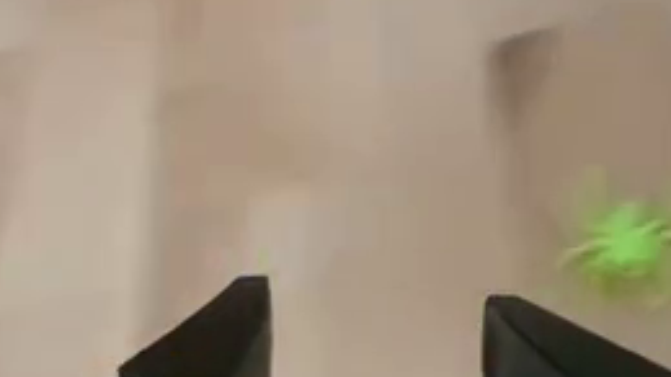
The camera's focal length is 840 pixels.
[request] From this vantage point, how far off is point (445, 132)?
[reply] That's 20.7 cm.
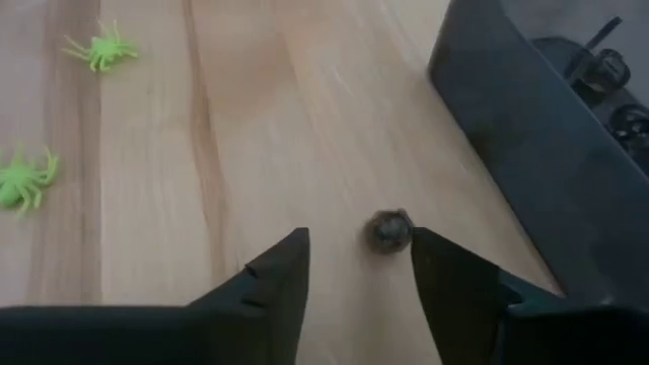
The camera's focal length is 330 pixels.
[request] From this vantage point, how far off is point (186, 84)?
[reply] That's 16.3 cm.
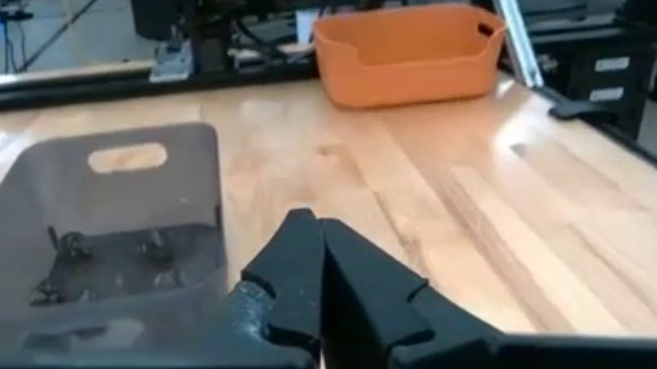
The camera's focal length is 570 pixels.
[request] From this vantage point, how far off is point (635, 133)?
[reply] That's 85.8 cm.
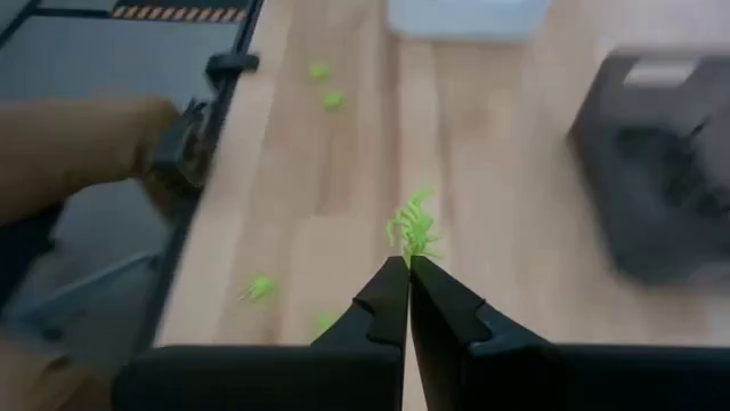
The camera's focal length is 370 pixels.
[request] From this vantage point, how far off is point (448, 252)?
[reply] That's 32.6 cm.
